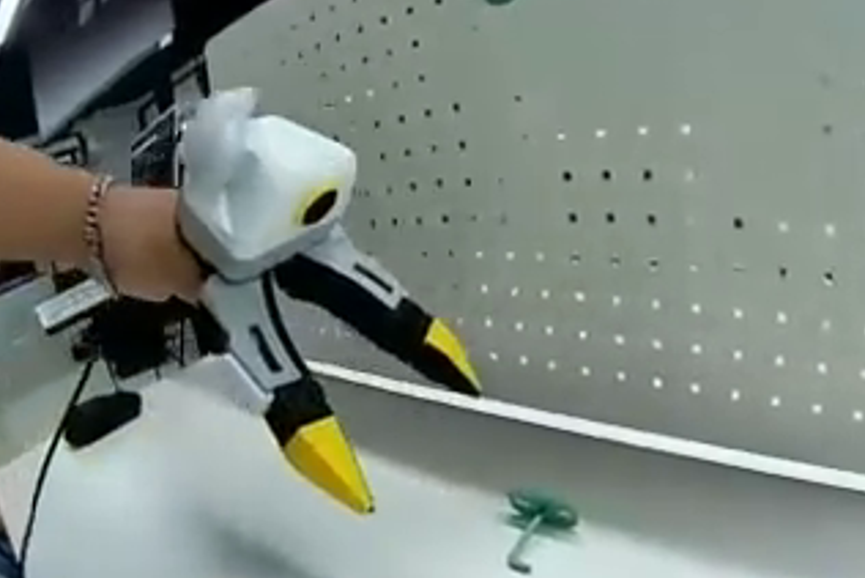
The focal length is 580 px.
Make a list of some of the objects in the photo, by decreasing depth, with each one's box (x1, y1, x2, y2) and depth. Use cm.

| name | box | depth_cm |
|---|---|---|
| black computer mouse | [63, 392, 142, 449] | 52.4 |
| green plastic hook | [506, 490, 580, 575] | 32.4 |

